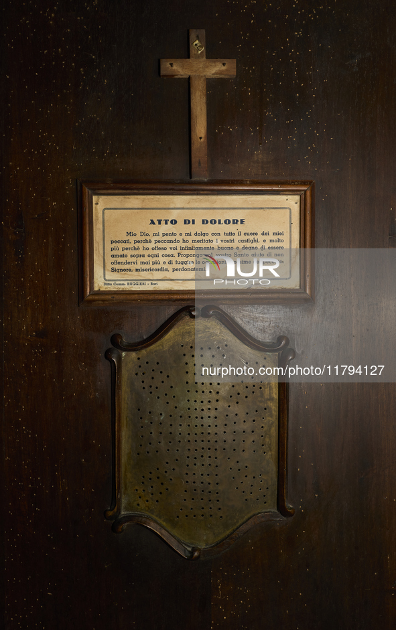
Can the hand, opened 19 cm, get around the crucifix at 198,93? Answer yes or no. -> yes
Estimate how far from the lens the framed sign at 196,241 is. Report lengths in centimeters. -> It's roughly 52.9 cm from the lens.
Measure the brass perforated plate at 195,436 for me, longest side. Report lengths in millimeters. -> Best guess, 269 mm.
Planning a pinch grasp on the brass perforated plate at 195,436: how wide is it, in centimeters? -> 18.8 cm or so.
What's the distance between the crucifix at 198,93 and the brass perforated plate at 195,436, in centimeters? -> 40.0 cm
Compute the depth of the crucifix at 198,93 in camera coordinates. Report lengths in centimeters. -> About 52.5 cm from the camera.
